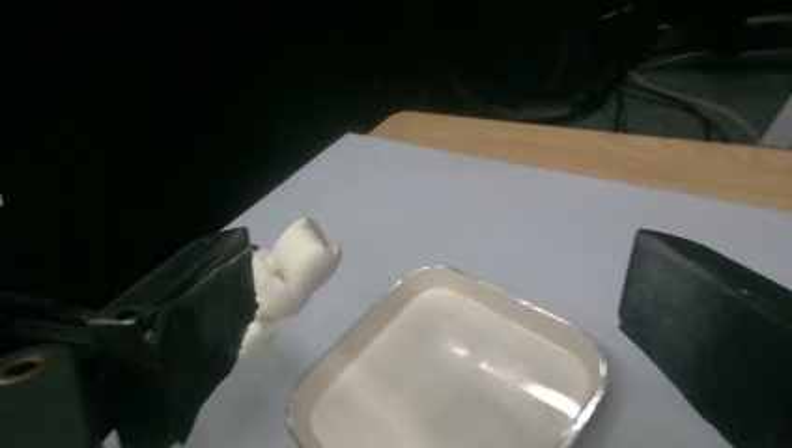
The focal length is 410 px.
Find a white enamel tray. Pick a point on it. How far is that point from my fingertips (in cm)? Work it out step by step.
Where the fingertips would meet: at (427, 254), depth ≈ 11.2 cm
White enamel tray: at (458, 370), depth ≈ 25.3 cm
Ahead = object depth - fingertip depth = 25.3 - 11.2 = 14.1 cm
Right of the fingertips ≈ 3.1 cm
Down from the fingertips ≈ 8.3 cm
Total distance = sqrt(ahead^2 + right^2 + down^2) = sqrt(14.1^2 + 3.1^2 + 8.3^2) = 16.7 cm
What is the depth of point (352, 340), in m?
0.283
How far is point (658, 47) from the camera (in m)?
1.637
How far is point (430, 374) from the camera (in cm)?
25.8
